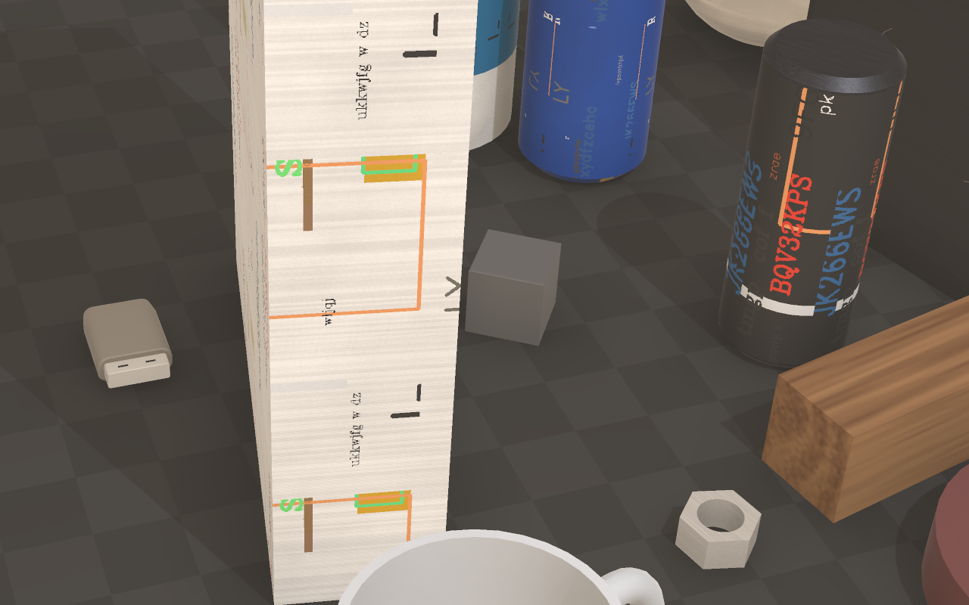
Q: Depth to the cube at pixel column 512, row 286, please. Roughly is fine.
A: 72 centimetres, roughly.
Q: From where this photo was taken, how far away is the can at pixel column 809, row 189? Roughly is fine.
A: Roughly 68 centimetres from the viewpoint.
Q: Along the viewing direction, how far away is the nut at pixel column 722, row 516? Roughly is fine.
A: Approximately 65 centimetres.
Q: In this picture, how far from the camera is the spot at pixel column 471, row 196? Roughly is fine.
A: It's 82 centimetres away.
Q: Which is nearer to the camera, would you say: the plug at pixel column 127, row 342 or the spot at pixel column 534, row 79?
A: The plug at pixel column 127, row 342 sits closer.
Q: Measured from the camera, is the spot at pixel column 390, row 129 farther than the spot at pixel column 79, row 469?
A: no
Q: From the cube at pixel column 512, row 286, how far is the plug at pixel column 127, row 342? Roughly is fine.
A: That's roughly 15 centimetres.
Q: is the camera less than 53 centimetres away from the spot at pixel column 764, row 307
A: no
